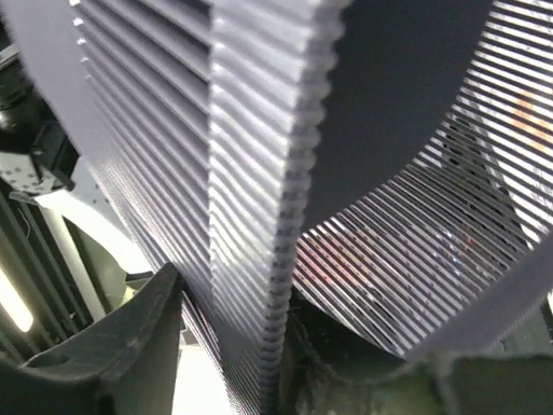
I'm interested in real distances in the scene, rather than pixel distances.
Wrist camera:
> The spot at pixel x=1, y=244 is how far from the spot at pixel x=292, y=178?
361 centimeters.
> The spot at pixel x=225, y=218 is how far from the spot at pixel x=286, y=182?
2 centimeters.
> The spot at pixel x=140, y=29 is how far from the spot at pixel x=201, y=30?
2 centimeters.
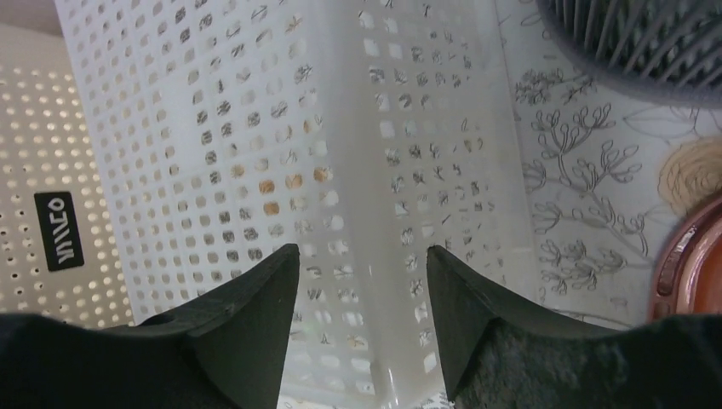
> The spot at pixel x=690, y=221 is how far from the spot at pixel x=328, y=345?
17 centimeters.
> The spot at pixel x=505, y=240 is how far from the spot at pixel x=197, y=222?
16 centimeters.
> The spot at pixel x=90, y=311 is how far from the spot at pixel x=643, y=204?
36 centimeters.
